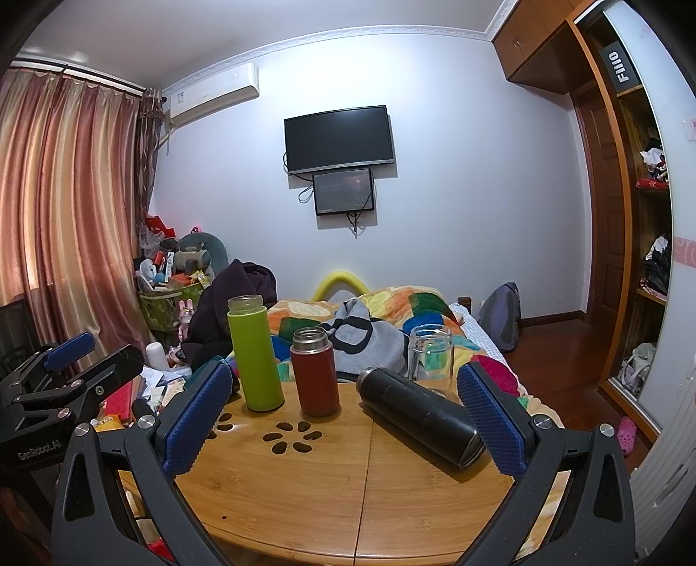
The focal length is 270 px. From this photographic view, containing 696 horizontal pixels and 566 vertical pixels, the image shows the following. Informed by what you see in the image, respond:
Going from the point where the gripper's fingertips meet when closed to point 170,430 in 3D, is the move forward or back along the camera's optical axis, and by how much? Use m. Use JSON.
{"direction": "back", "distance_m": 0.065}

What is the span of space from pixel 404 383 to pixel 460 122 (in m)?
1.972

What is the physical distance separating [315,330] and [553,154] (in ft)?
7.805

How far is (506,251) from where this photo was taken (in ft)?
5.681

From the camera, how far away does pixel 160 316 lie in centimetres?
166.8

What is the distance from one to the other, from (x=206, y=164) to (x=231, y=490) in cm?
229.5

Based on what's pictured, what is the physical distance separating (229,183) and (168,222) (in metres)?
0.726

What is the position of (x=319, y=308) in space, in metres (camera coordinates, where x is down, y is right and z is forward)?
(0.078, -0.095, 1.149)

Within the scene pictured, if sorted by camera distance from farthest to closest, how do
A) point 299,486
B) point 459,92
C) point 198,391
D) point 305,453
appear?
1. point 459,92
2. point 305,453
3. point 299,486
4. point 198,391

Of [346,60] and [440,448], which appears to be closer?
[440,448]

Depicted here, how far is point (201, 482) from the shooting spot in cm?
22.5

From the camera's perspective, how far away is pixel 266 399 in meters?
0.383

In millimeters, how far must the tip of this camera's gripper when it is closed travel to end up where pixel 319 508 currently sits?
197

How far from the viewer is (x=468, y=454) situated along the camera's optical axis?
21.4cm

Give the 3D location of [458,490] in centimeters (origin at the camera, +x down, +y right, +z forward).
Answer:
(20.8, 12.0, 20.1)

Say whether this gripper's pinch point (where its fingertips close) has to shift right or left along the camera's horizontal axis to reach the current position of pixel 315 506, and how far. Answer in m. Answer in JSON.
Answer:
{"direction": "left", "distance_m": 0.027}

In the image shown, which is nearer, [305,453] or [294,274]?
[305,453]

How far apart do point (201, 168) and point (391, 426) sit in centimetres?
231.5

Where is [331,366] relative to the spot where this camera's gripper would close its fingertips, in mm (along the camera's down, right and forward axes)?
(71, -16, 237)

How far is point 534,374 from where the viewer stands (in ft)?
4.166

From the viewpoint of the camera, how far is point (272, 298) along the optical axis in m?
1.220

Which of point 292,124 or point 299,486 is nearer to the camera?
point 299,486

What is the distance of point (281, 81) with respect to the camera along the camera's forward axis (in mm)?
1615

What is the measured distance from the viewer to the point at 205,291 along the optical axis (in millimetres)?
1111

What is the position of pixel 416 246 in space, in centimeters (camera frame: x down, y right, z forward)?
(-30.2, 52.8, 182.4)

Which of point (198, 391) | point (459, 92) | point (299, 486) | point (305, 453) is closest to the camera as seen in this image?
point (198, 391)

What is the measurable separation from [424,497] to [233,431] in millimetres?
275
